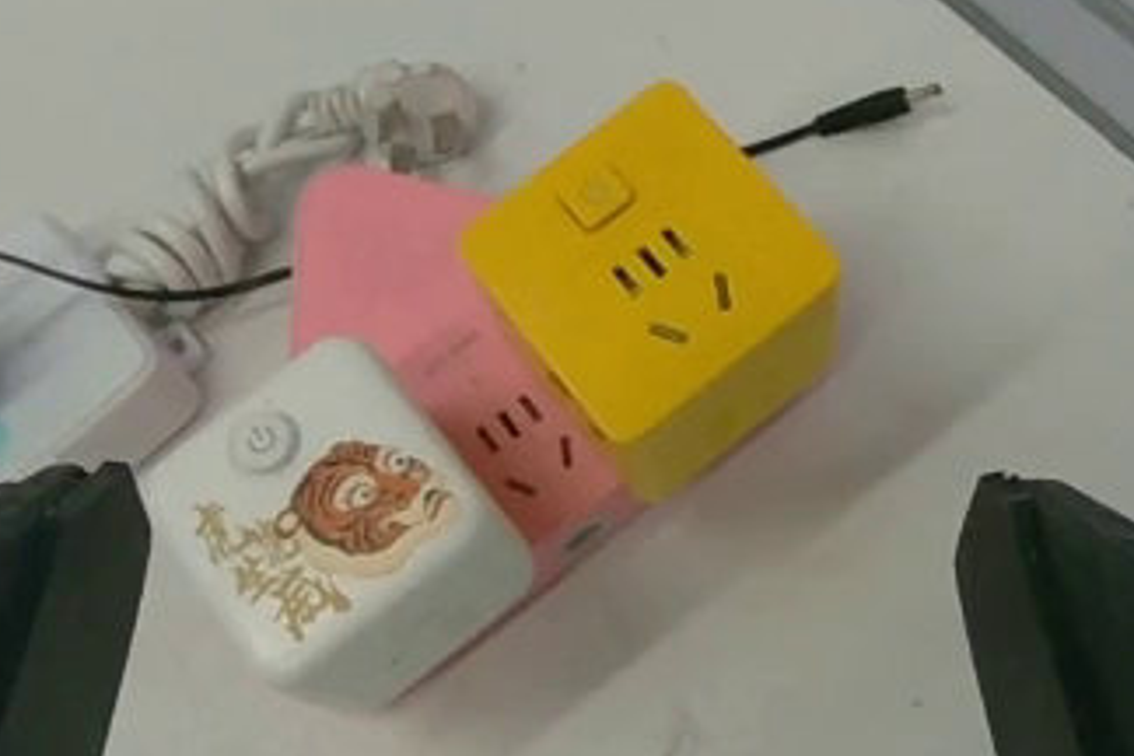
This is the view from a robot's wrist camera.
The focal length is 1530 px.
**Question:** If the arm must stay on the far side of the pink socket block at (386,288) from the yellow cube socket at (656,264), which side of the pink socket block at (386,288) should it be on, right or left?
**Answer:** Left

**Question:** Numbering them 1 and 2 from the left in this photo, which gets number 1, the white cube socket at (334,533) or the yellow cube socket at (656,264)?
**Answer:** The white cube socket

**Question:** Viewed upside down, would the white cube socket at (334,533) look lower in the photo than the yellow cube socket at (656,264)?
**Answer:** No

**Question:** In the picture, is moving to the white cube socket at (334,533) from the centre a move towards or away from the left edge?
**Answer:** Towards

